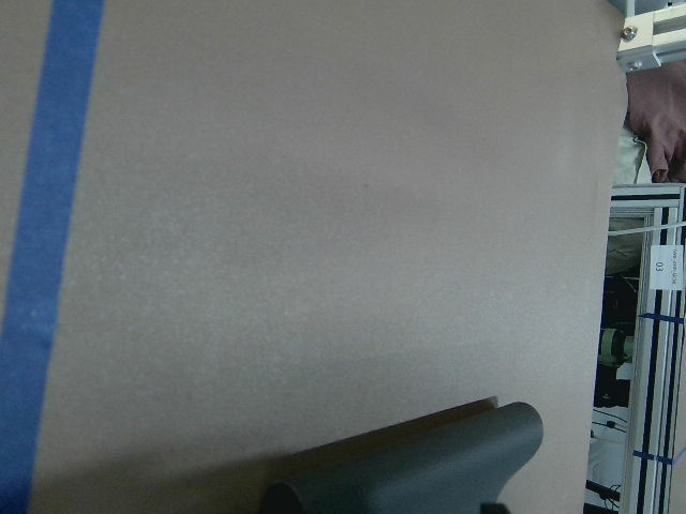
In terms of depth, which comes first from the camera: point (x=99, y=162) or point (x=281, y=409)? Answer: Point (x=99, y=162).
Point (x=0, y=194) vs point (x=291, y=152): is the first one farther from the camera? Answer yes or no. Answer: No.
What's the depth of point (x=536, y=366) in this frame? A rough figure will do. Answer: 32 centimeters.
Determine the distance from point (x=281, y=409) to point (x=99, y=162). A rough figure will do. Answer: 9 centimeters.
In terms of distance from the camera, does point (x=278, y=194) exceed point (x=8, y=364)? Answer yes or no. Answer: Yes.
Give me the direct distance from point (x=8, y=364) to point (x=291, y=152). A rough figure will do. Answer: 10 centimeters.
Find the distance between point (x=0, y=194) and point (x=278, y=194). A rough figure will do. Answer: 7 centimeters.
